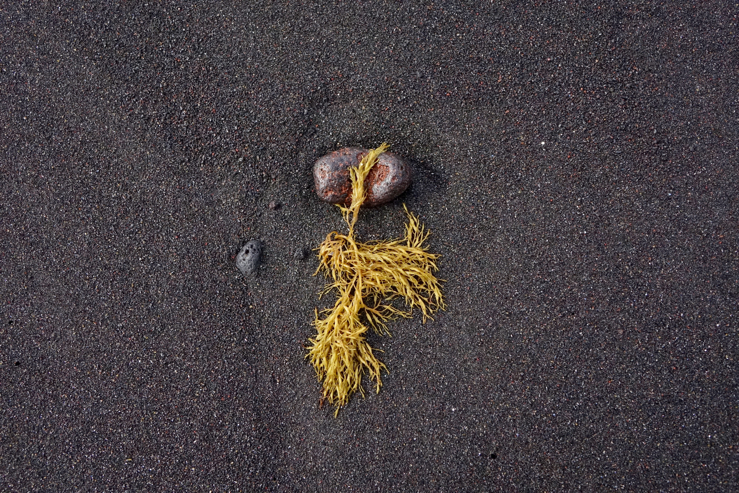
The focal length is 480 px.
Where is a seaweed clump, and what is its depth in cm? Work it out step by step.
Position in the image: (368, 293)
Opposite edges: (335, 413), (386, 145)
Size in pixels = √((386 − 335)² + (413 − 145)²) = 273 px
Physical size ≈ 19.3 cm
Distance = focal length × physical size ÷ size in pixels = 480 × 19.3 ÷ 273 = 33.9 cm
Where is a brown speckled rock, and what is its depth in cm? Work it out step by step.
Position in the image: (375, 182)
Opposite edges: (313, 176), (410, 177)
Size in pixels = √((410 − 313)² + (177 − 176)²) = 97 px
Physical size ≈ 6.7 cm
Distance = focal length × physical size ÷ size in pixels = 480 × 6.7 ÷ 97 = 33.2 cm
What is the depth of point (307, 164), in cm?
34.7
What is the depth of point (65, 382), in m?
0.34
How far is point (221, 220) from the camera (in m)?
0.35
